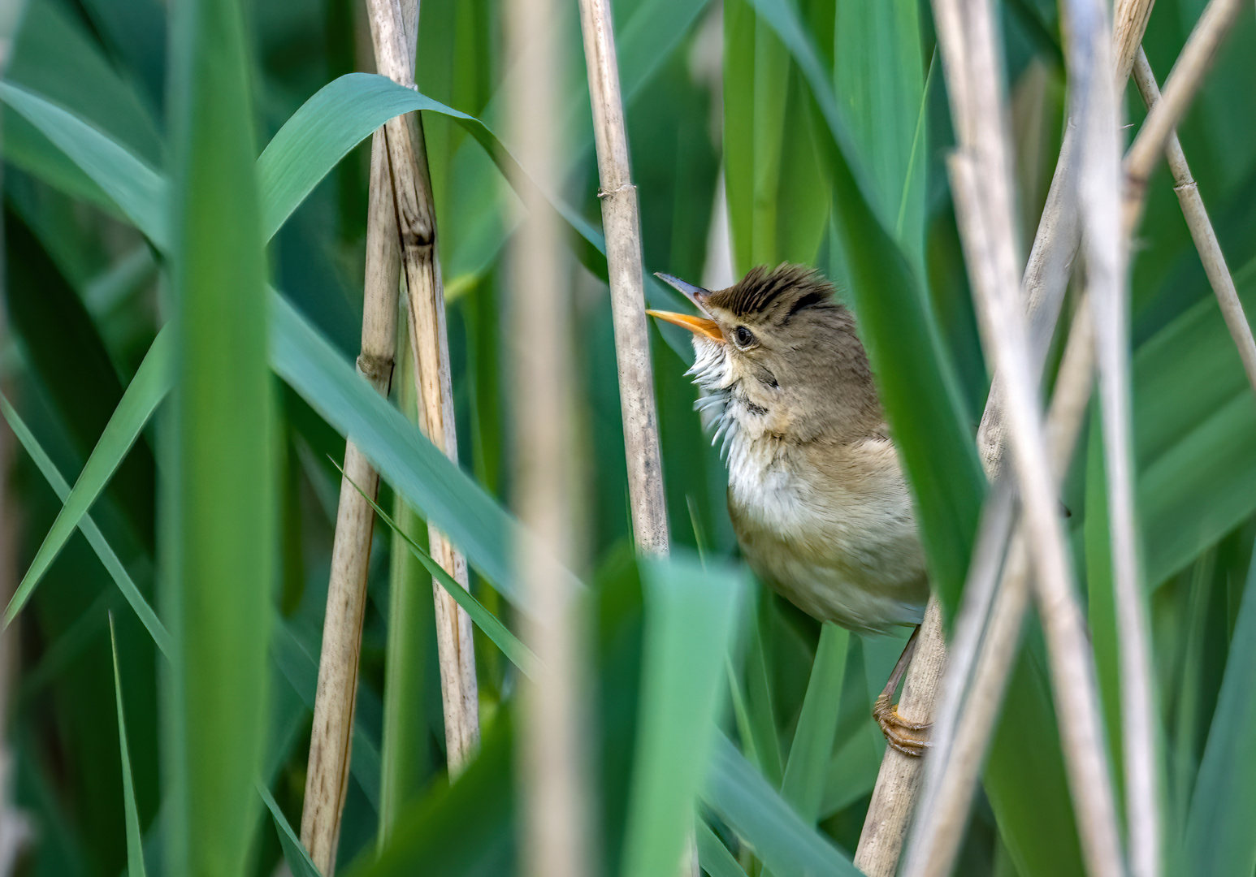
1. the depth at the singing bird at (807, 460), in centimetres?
Somewhere near 21.9 centimetres.
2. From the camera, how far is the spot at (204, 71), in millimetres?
That's 119 millimetres.
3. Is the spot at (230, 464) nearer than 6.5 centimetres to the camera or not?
no
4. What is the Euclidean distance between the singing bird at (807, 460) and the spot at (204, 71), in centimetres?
I'd say 11.8 centimetres.
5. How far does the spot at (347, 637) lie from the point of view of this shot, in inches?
Roughly 7.0 inches.
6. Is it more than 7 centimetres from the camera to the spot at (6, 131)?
yes
